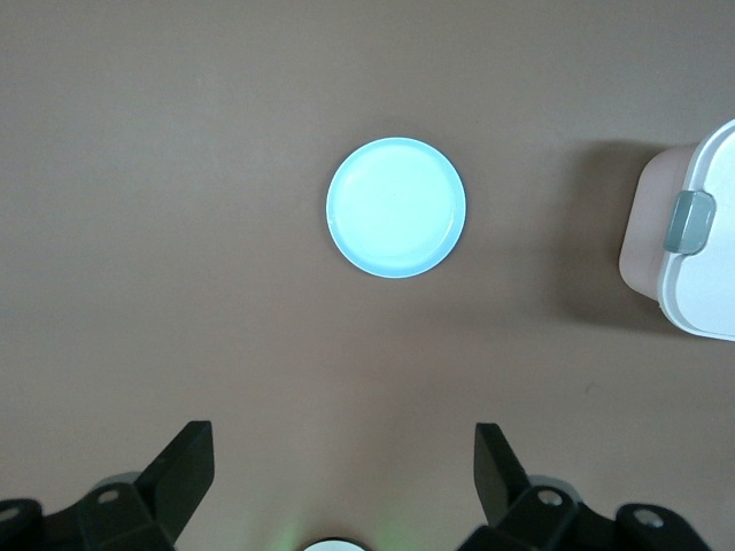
<question>between the spot at (312, 49) and the table @ (346, 471) which is further from camera</question>
<answer>table @ (346, 471)</answer>
<question>How far apart, point to point, are the table @ (346, 471) and the spot at (363, 32), in inches?</question>
<answer>24.8</answer>
<question>How far does the camera sit from the spot at (363, 32), in inches?</question>
<answer>22.4</answer>
<question>Based on this photo, what's the distance between the spot at (289, 398) and the spot at (242, 300), in inches?</question>
<answer>6.5</answer>
